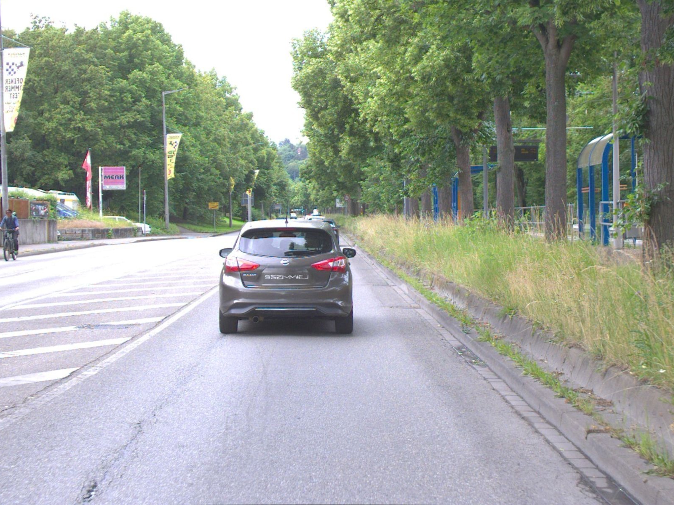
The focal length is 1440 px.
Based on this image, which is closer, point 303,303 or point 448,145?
point 303,303

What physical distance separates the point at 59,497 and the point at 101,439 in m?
2.11

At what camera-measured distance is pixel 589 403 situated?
10767 millimetres

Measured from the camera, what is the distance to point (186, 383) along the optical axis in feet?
42.9

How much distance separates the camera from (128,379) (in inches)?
523

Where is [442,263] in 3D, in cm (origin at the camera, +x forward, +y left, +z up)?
(2967, -217, -22)

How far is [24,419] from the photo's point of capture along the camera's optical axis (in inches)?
408

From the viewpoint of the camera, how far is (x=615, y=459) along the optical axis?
8.78 metres

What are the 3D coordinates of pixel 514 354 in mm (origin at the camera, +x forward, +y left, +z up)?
(14813, -1816, -1037)

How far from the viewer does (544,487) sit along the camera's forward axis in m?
8.36

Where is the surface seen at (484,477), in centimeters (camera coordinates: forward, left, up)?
(873, -89, -135)

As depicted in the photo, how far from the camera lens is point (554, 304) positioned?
14944 millimetres

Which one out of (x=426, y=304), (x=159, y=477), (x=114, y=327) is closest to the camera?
(x=159, y=477)

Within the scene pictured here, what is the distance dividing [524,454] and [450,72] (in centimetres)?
2259

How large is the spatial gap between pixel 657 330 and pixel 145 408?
13.0 ft

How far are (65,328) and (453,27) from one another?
12.1 metres

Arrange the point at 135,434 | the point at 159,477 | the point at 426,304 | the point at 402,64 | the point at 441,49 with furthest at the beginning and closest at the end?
1. the point at 402,64
2. the point at 441,49
3. the point at 426,304
4. the point at 135,434
5. the point at 159,477

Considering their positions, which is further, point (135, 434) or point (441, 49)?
point (441, 49)

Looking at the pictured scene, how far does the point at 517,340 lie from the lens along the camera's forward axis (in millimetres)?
16525

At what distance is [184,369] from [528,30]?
15.4 m

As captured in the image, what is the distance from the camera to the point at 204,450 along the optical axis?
9396mm

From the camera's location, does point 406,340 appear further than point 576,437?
Yes

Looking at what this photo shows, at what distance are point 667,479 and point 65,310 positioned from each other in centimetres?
1657
